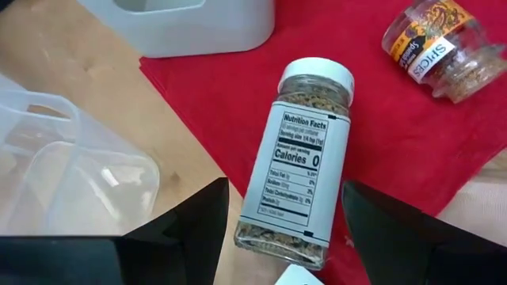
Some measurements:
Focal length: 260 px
Width of the white-capped jar greater than 2 cm?
yes

How long is it, the white-capped jar, in cm?
roughly 10.7 cm

